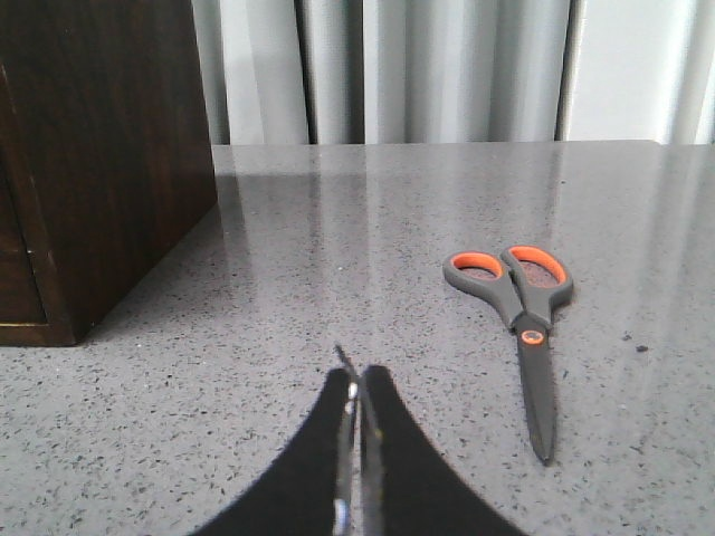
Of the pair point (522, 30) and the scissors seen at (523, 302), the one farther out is point (522, 30).
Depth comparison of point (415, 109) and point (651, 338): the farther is point (415, 109).
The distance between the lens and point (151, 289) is 358 mm.
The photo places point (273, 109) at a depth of 728 mm.
